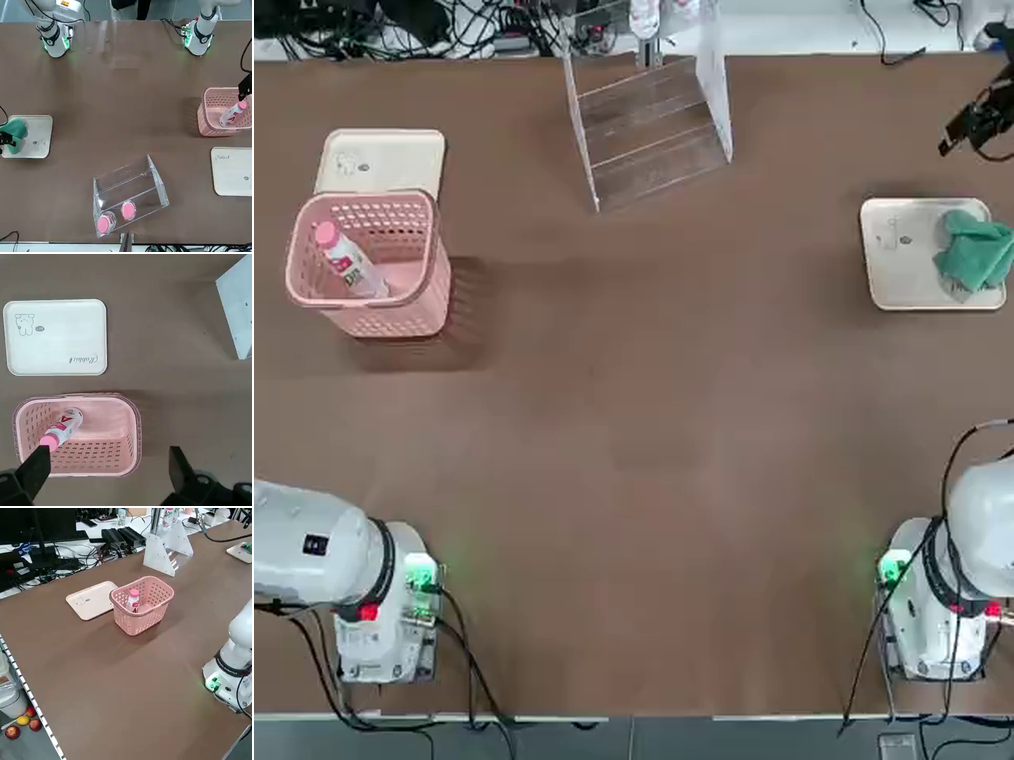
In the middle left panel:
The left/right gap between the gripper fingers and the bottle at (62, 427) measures 14 cm left.
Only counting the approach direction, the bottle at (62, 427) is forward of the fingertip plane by 32 cm.
